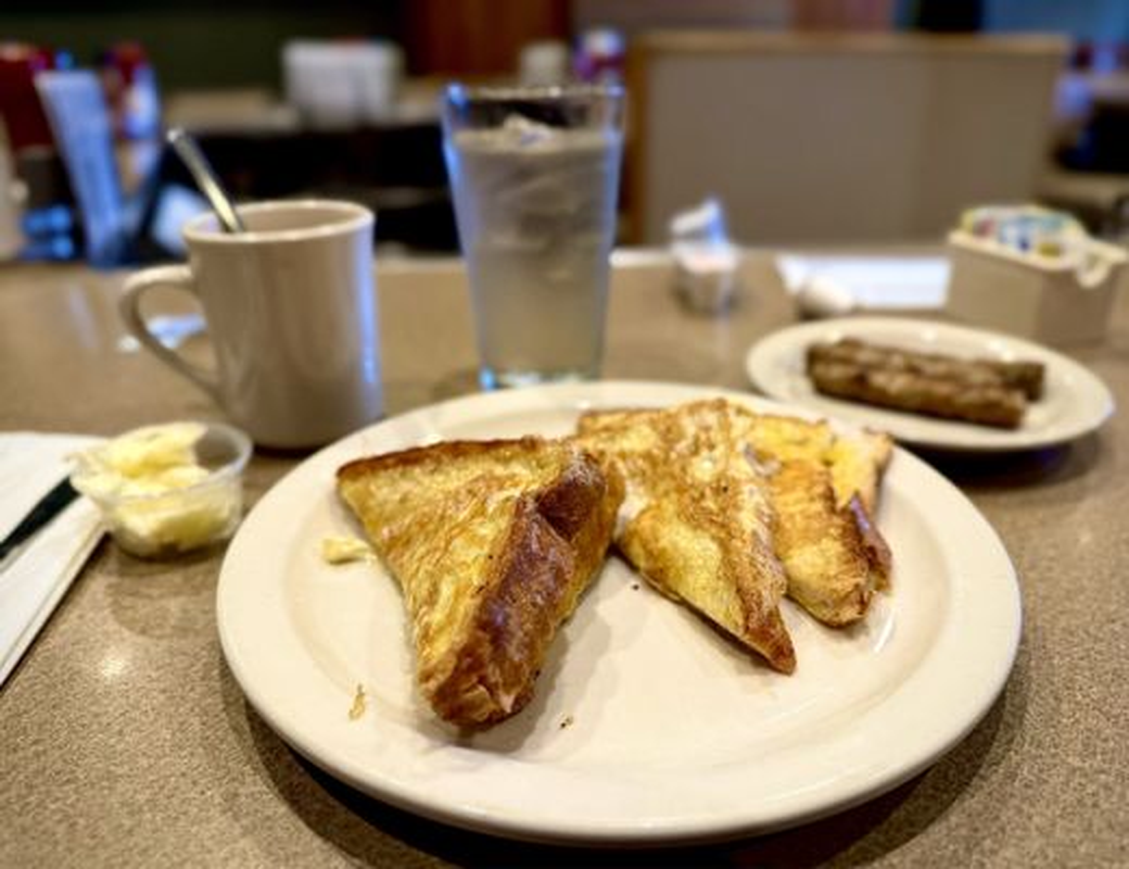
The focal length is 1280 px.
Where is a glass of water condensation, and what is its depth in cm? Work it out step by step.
Pixel: (535, 222)
Edge pixels: (533, 87), (541, 381)
Span in pixels = √((541 − 533)² + (381 − 87)²) = 294 px
True span ≈ 13.6 cm
Depth = focal length × true span / span in pixels = 1280 × 13.6 / 294 = 59.2 cm
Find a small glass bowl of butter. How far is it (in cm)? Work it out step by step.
Pixel: (168, 485)
Edge pixels: (74, 487), (242, 479)
Span in pixels = √((242 − 74)² + (487 − 479)²) = 168 px
True span ≈ 6.5 cm
Depth = focal length × true span / span in pixels = 1280 × 6.5 / 168 = 49.5 cm
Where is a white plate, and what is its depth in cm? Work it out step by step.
Pixel: (622, 663)
Edge pixels: (224, 644), (999, 683)
Span in pixels = √((999 − 224)² + (683 − 644)²) = 776 px
True span ≈ 24.7 cm
Depth = focal length × true span / span in pixels = 1280 × 24.7 / 776 = 40.7 cm
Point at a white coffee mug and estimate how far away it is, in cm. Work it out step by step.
Pixel: (281, 318)
Edge pixels: (239, 207), (337, 437)
Span in pixels = √((337 − 239)² + (437 − 207)²) = 250 px
True span ≈ 10.6 cm
Depth = focal length × true span / span in pixels = 1280 × 10.6 / 250 = 54.3 cm
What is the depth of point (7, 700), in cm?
42.8
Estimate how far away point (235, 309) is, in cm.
53.5
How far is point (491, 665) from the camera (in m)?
0.39
